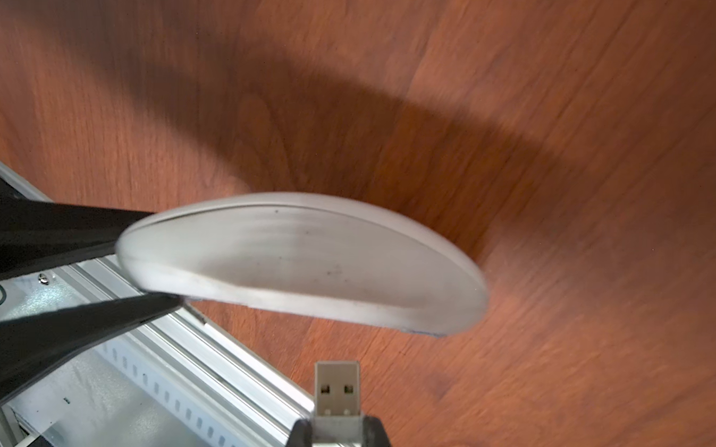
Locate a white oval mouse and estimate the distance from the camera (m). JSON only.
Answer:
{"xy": [306, 260], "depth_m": 0.085}

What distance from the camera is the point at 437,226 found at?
0.127 m

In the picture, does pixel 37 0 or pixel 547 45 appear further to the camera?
pixel 37 0

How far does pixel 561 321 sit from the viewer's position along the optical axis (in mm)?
124

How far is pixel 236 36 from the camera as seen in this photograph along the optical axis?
0.422 ft

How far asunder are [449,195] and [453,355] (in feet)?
0.216

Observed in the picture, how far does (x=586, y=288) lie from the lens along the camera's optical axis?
0.381 feet

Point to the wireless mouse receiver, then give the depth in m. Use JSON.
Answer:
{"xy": [336, 388], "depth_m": 0.097}

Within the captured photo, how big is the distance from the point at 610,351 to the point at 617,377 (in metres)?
0.011

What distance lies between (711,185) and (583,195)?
2.7 centimetres

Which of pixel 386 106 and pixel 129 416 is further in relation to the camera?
pixel 129 416

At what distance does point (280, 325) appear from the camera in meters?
0.184

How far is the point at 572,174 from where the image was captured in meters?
0.105

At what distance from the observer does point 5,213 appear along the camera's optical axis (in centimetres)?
8.3

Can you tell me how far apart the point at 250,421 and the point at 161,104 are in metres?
0.195

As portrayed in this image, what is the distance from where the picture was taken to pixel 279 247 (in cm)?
8.6

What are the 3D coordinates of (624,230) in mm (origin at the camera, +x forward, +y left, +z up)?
(106, -76, -2)

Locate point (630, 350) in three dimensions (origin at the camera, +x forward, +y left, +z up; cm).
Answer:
(11.9, -8.8, -3.9)

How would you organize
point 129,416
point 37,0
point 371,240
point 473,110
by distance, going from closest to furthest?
point 371,240
point 473,110
point 37,0
point 129,416
